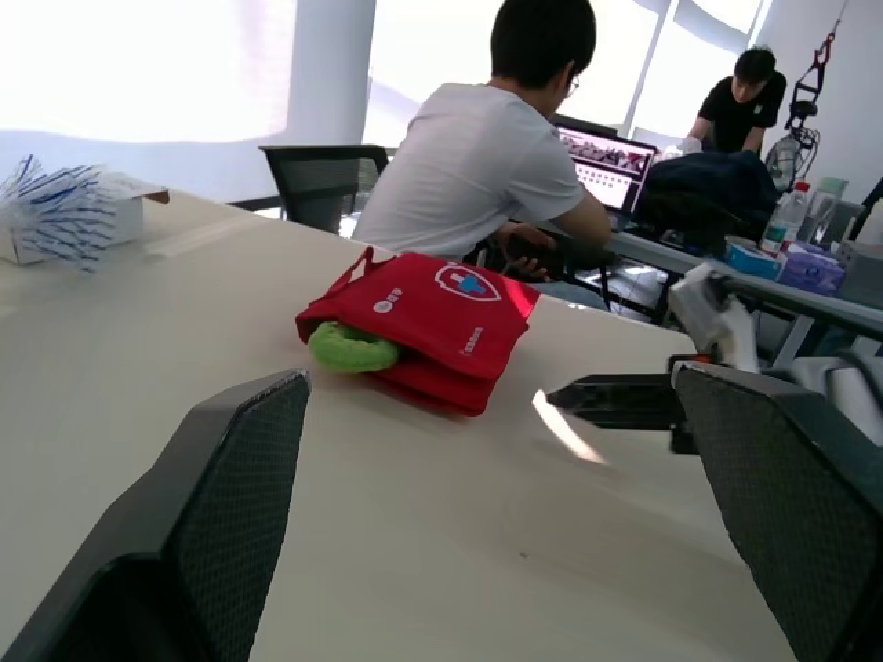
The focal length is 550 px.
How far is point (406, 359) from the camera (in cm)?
40.0
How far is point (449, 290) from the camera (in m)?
0.452
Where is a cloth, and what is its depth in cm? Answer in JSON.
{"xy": [479, 162], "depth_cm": 97.7}
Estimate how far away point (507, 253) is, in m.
1.147
